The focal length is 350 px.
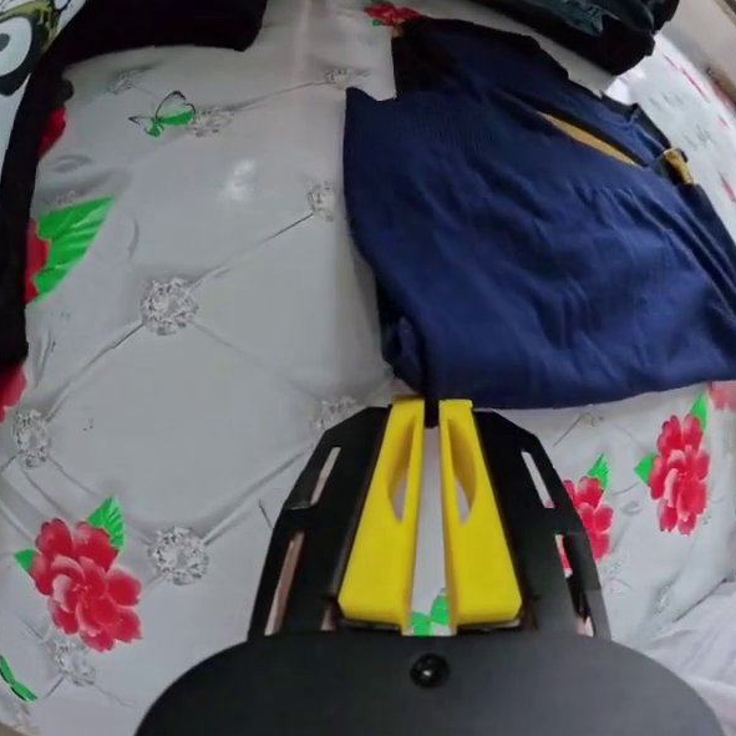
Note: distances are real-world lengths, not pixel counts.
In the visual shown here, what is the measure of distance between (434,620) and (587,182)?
0.439 m

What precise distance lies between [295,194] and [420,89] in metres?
0.179

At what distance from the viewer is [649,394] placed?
28.6 cm

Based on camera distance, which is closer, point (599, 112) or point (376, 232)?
point (376, 232)

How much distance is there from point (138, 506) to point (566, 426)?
32.2 cm

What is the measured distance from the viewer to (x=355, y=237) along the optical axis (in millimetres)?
245

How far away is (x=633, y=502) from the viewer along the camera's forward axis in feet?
0.849

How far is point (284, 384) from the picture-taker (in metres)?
0.220

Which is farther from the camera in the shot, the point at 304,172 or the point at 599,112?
the point at 599,112

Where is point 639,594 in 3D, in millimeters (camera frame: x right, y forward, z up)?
(268, 235, -233)

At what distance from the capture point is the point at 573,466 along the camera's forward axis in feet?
0.831

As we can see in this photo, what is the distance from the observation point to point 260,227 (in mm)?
235

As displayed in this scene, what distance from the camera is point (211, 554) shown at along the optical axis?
189 millimetres

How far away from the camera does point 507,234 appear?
26.5 cm

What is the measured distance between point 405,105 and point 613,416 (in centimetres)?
35.1

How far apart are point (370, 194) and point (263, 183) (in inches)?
3.18

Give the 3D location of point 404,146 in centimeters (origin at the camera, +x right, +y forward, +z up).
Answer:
(2.3, 26.2, 18.6)

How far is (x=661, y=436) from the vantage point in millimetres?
282

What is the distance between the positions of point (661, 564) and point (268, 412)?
418 millimetres

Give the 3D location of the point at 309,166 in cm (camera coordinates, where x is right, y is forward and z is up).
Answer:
(-5.1, 25.1, 15.6)

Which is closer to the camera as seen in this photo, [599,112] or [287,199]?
[287,199]
